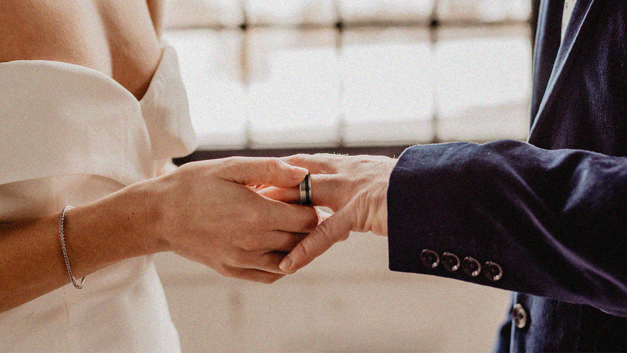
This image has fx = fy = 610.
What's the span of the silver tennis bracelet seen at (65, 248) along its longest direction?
6.5 centimeters
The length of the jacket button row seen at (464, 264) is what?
6.1 centimeters
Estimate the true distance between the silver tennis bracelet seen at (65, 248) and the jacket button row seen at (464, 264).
31.8 centimeters
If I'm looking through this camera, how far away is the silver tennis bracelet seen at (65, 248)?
49.6 centimeters
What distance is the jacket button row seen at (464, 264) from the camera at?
44.4 centimeters
